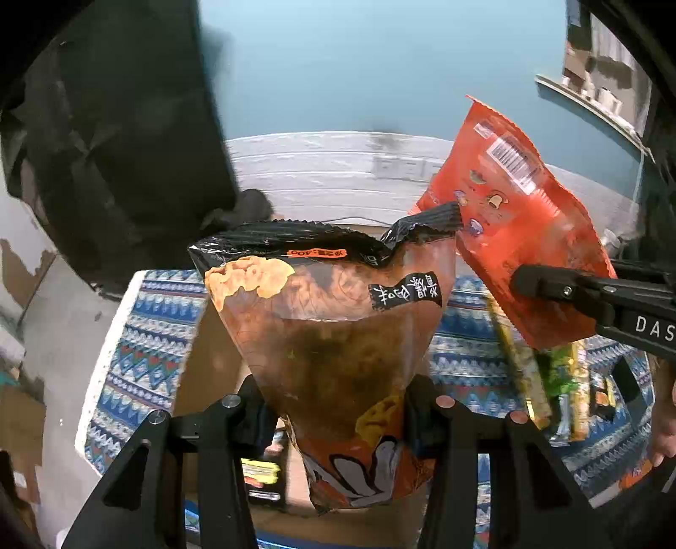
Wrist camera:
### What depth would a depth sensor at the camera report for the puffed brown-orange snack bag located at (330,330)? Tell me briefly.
Looks like 6.9 centimeters.

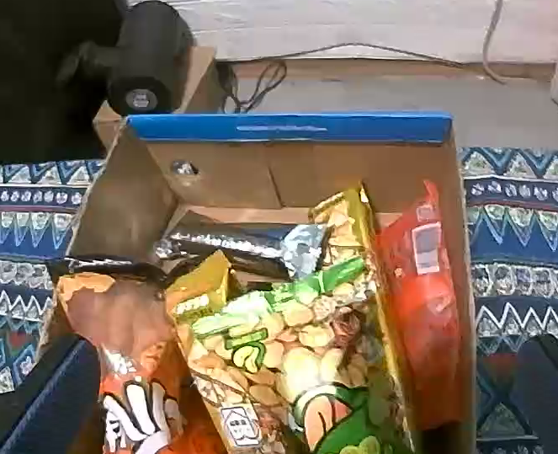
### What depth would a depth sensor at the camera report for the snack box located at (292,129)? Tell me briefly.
Looks like 33.3 centimeters.

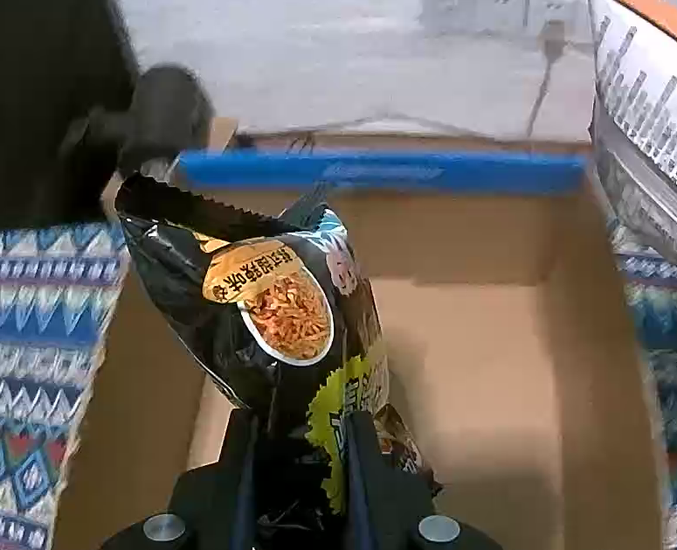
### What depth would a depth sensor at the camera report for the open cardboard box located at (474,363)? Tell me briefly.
Looks like 32.0 centimeters.

